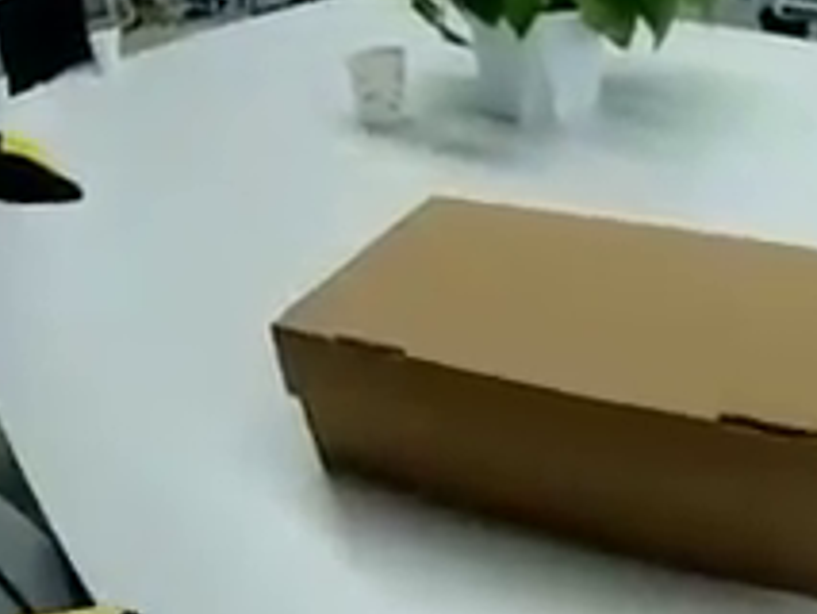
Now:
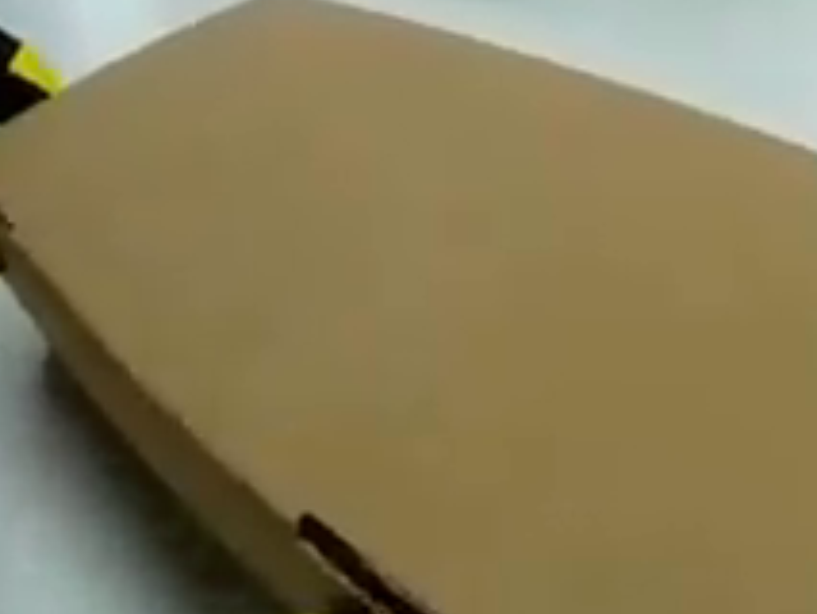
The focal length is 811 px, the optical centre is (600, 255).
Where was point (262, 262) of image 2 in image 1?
[596, 337]
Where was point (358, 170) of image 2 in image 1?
[611, 291]
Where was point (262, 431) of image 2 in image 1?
[655, 396]
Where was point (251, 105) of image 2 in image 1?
[510, 265]
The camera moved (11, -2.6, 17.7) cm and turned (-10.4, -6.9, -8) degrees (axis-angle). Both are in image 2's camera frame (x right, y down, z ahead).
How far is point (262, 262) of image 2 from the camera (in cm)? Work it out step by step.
In image 1: (596, 337)
Lens distortion: too large to triangulate
Estimated depth: about 16.0 cm
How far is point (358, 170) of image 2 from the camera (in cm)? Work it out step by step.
In image 1: (611, 291)
Lens distortion: too large to triangulate
Estimated depth: about 18.8 cm
